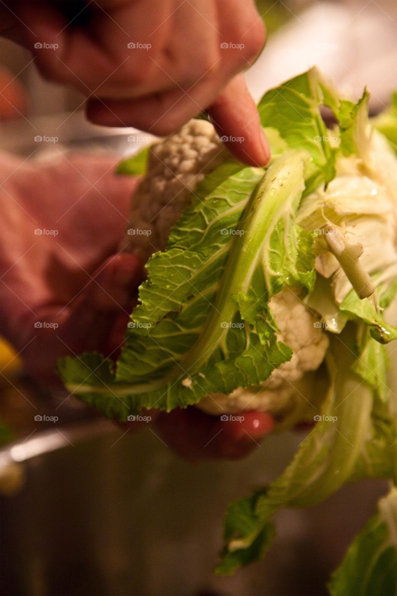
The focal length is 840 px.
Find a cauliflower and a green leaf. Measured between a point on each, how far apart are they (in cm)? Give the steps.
Cauliflower: at (287, 303), depth ≈ 38.9 cm
Green leaf: at (208, 297), depth ≈ 37.7 cm
Difference in the image plane ≈ 3.7 cm
Depth difference = 38.9 - 37.7 = 1.2 cm
Total distance = √(difference in the image plane² + depth difference²) = √(3.7² + 1.2²) = 3.9 cm
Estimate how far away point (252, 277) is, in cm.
36.6
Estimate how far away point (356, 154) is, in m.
0.410
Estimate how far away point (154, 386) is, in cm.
38.8
